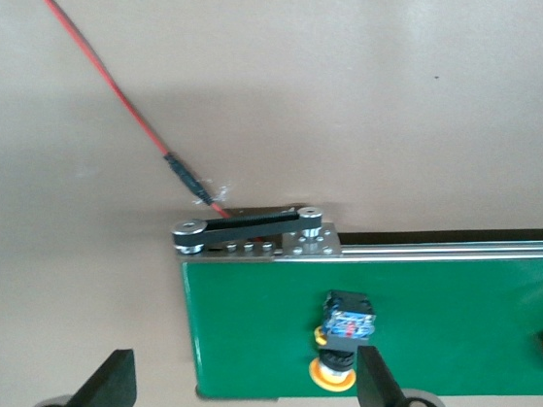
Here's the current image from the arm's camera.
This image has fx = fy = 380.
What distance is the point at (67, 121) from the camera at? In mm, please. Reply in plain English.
332 millimetres.

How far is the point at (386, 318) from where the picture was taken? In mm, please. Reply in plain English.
Depth: 317 millimetres.

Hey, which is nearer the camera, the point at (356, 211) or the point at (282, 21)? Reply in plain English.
The point at (282, 21), by the look of it.

